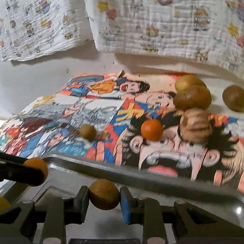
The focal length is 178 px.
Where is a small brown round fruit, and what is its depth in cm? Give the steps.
Position in the image: (104, 195)
Opposite edges: (104, 179), (104, 210)
Span in the image = 210 - 179 = 31 px
Real span ≈ 2.6 cm
Depth = focal length × real span / span in the image = 178 × 2.6 / 31 = 14.9 cm
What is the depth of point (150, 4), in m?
0.30
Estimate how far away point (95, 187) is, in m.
0.15
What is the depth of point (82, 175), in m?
0.23
